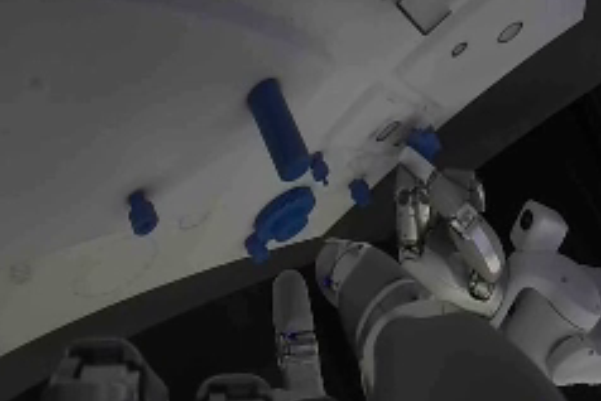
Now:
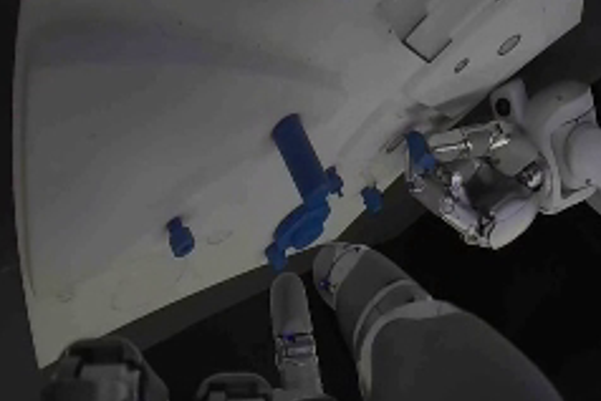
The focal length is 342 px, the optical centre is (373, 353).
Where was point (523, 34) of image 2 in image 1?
[525, 22]
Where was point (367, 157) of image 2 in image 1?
[355, 145]
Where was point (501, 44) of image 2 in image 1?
[501, 30]
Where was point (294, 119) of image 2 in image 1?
[272, 85]
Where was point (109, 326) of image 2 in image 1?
[75, 314]
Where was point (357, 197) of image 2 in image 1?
[344, 190]
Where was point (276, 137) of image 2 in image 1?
[252, 104]
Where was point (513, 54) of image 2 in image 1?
[513, 45]
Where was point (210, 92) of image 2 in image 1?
[175, 39]
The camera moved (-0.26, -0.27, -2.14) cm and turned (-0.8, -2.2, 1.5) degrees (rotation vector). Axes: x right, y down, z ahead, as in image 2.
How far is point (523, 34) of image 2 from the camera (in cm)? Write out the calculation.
Match in image 1: (525, 22)
Lens distortion: too large to triangulate
Depth ≈ 21.6 cm
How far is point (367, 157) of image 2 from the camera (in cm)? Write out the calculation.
Match in image 1: (355, 145)
Lens distortion: too large to triangulate
Depth ≈ 28.7 cm
